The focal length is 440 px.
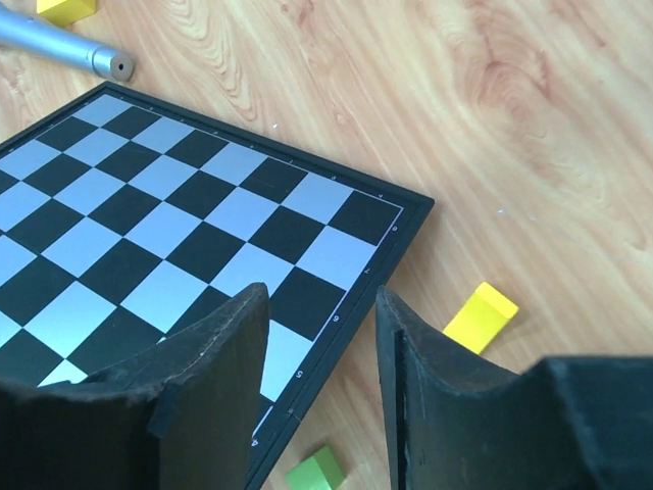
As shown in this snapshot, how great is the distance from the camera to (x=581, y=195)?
0.857ft

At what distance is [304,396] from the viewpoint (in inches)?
8.55

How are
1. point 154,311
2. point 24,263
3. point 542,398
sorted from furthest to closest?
point 24,263 → point 154,311 → point 542,398

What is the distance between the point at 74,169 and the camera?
33.0 cm

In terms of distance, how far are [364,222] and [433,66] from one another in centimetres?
12.5

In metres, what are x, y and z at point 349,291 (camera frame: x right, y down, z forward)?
(0.013, 0.027, 0.252)

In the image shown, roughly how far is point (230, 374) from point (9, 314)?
227 millimetres

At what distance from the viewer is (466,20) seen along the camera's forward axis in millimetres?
303

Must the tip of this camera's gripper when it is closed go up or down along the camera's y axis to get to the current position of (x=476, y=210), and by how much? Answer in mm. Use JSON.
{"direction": "up", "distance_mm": 39}

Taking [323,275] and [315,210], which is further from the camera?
[315,210]

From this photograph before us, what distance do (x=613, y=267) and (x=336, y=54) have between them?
0.796 feet

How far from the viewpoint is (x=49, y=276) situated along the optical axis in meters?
0.271

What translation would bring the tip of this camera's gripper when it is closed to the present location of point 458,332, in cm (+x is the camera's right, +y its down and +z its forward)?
(8.3, 3.6, 11.6)

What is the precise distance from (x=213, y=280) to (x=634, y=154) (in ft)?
0.858

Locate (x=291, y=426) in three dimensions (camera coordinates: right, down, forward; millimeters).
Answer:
(-17, 86, 209)

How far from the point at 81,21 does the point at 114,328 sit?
367 mm

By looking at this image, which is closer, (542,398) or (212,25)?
(542,398)

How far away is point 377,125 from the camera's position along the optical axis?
1.036 ft

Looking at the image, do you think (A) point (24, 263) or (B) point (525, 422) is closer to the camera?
(B) point (525, 422)

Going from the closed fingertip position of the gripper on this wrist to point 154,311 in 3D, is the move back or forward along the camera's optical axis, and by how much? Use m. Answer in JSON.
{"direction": "forward", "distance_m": 0.102}

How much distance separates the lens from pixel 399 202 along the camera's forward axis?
0.288 m

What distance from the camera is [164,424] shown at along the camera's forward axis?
0.201ft

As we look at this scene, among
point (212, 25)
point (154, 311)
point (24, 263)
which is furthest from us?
point (212, 25)

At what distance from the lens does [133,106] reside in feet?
1.226

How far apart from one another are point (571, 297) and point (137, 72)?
0.407 m

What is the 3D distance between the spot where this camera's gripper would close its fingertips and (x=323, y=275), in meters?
0.110

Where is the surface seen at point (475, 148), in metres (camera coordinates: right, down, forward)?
(0.100, -0.064, 0.288)
